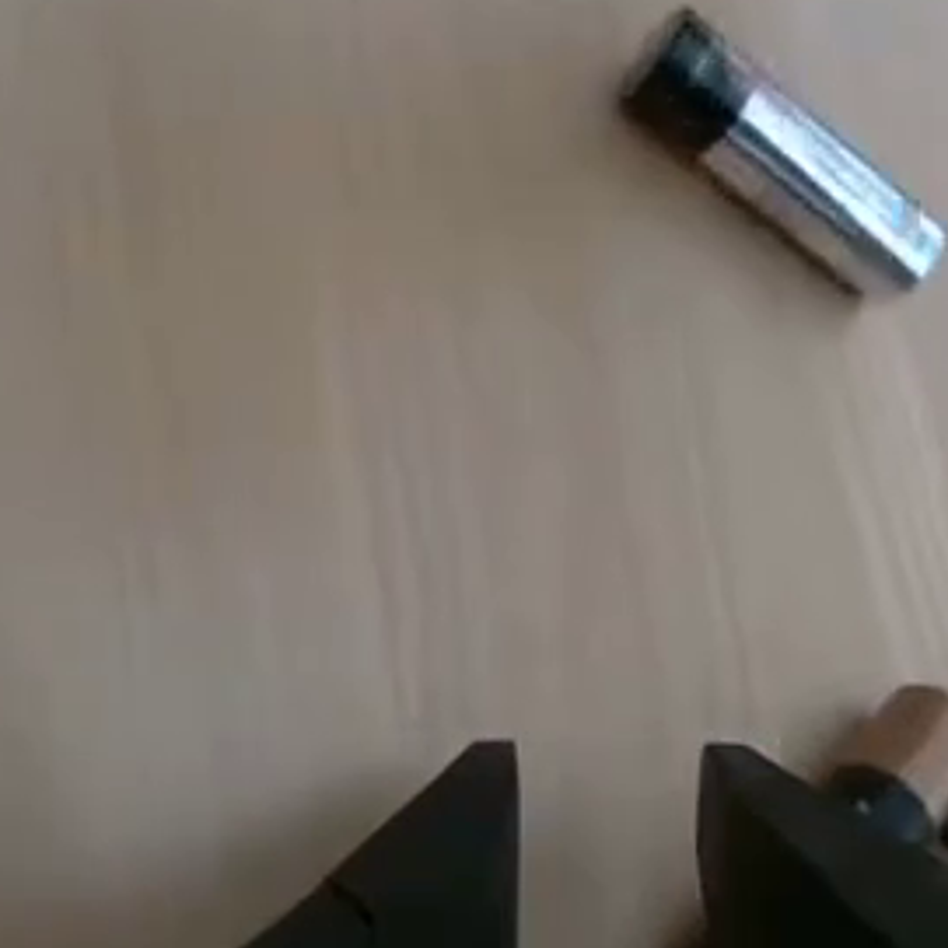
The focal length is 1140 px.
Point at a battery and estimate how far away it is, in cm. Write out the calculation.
Pixel: (704, 103)
Endpoints: (648, 52), (917, 281)
Span in pixels = sqrt((917 - 648)**2 + (281 - 52)**2) = 353 px
True span ~ 5.0 cm
Depth = focal length * true span / span in pixels = 1140 * 5.0 / 353 = 16.1 cm
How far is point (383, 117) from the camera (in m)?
0.131
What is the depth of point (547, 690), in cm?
12.3
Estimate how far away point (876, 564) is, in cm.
15.4
